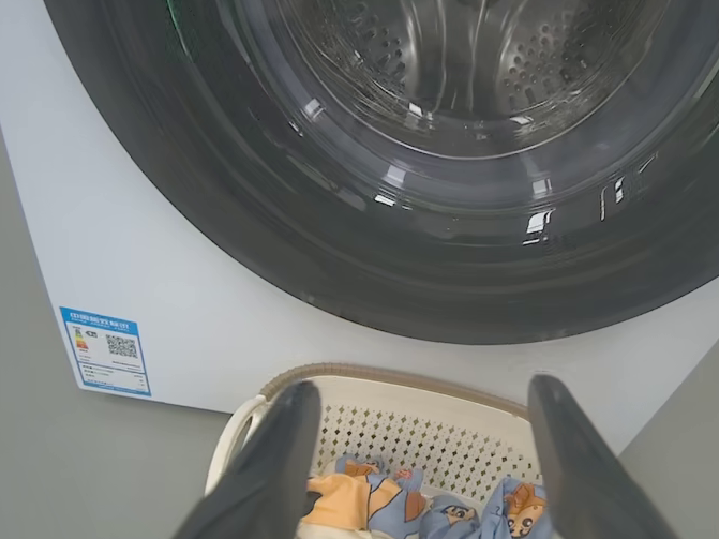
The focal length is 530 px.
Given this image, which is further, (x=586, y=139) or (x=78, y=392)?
(x=78, y=392)

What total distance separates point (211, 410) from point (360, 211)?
0.972 ft

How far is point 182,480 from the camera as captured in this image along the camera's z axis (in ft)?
1.668

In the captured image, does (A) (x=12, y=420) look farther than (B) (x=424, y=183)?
Yes

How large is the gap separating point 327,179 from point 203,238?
11.3 cm

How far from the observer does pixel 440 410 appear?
1.619ft

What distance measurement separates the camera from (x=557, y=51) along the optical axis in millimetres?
338

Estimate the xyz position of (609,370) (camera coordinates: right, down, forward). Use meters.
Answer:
(0.228, 0.093, 0.460)

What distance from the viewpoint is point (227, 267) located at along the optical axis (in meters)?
0.432

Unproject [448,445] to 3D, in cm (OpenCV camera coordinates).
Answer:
(8.6, 17.2, 50.6)

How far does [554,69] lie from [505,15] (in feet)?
0.156

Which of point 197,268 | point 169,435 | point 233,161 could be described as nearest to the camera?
point 233,161

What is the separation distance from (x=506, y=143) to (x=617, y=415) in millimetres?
308

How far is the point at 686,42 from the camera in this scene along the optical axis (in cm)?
30.0

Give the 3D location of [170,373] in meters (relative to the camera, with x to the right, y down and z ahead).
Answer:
(-0.174, 0.098, 0.520)

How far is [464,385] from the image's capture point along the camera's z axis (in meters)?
0.493

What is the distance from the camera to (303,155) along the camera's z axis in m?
0.361

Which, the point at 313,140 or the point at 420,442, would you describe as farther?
the point at 420,442

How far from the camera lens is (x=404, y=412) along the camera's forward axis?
1.637 feet

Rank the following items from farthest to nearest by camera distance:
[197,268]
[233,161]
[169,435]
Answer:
[169,435]
[197,268]
[233,161]

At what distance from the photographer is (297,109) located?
14.10 inches

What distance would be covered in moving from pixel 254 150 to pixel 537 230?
19.4 cm
